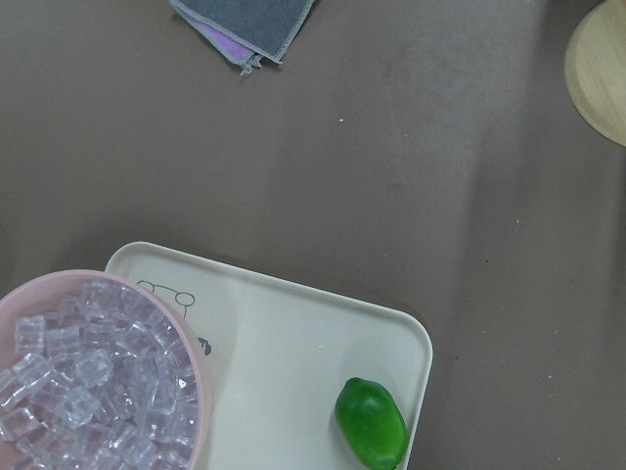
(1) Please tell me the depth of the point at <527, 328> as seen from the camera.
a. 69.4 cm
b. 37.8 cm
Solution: b. 37.8 cm
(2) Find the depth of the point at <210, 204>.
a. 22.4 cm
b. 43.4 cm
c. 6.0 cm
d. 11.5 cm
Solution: b. 43.4 cm
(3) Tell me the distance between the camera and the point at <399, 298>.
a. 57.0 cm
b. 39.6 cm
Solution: b. 39.6 cm
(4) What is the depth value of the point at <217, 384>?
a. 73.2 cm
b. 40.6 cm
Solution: b. 40.6 cm
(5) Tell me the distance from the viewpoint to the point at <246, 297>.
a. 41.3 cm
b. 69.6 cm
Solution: a. 41.3 cm
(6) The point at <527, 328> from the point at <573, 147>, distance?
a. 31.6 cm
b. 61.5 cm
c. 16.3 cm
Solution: c. 16.3 cm
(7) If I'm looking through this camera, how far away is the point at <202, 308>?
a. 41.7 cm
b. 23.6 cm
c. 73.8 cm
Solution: a. 41.7 cm
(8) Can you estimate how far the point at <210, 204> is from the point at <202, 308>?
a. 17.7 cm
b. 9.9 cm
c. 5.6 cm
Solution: b. 9.9 cm
